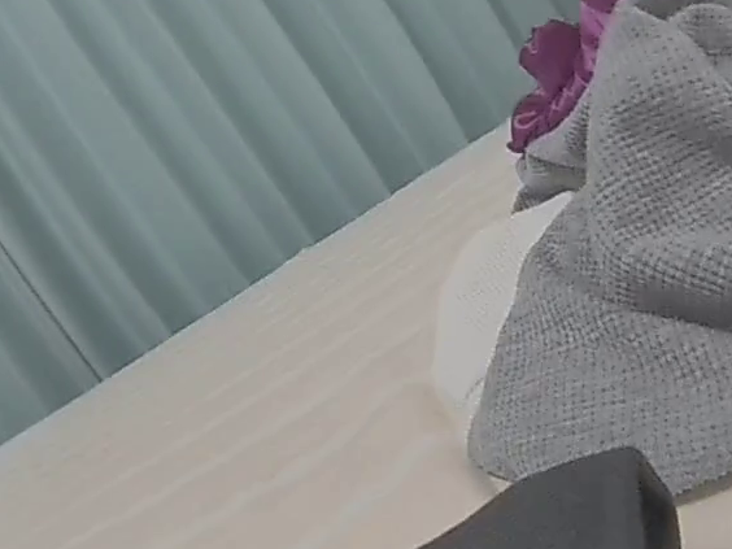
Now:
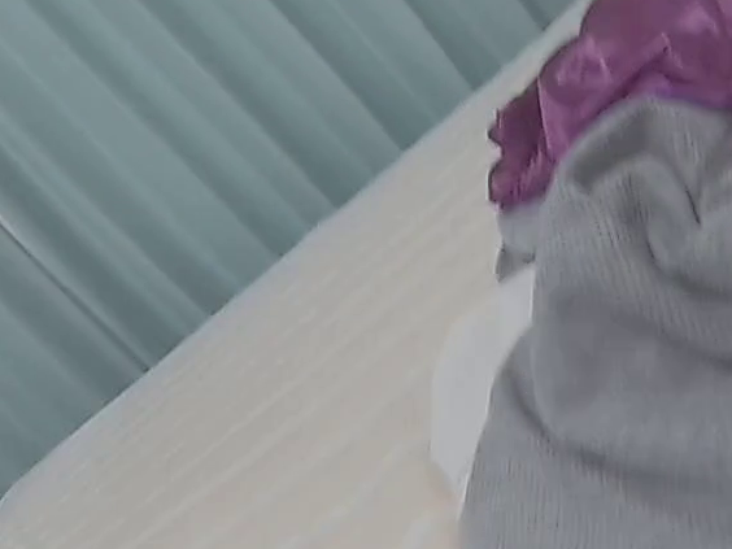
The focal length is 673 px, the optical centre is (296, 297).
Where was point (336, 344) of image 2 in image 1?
[316, 331]
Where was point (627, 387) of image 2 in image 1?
[707, 210]
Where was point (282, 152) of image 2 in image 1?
[276, 186]
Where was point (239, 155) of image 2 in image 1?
[232, 182]
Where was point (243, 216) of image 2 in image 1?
[226, 245]
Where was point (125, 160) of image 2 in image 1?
[116, 170]
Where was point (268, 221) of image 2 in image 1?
[251, 254]
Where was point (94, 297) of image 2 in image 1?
[60, 307]
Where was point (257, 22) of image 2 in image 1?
[271, 53]
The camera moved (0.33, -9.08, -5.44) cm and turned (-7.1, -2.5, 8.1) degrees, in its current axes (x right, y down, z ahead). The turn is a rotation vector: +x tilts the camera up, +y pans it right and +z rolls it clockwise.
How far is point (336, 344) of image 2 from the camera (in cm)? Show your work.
Match in image 1: (316, 331)
Lens distortion: small
Corrected for the turn = (316, 331) rotated by (7.1, 2.5, -8.1) degrees = (344, 242)
Shift in y = 242 − 344 = -102 px
Pixels from centre = 242 − 297 = -55 px
Depth = (focal length × move down − pixels from centre × move ahead) / shift = (673 × (-9.08) − (-55) × (-5.44)) / (-102) = (-6110.84 − 299.2) / (-102) = -6410.04 / (-102) = 62.8 cm
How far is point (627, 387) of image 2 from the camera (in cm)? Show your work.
Match in image 1: (707, 210)
Lens distortion: too large to triangulate
Depth by eye ≈ 21.3 cm
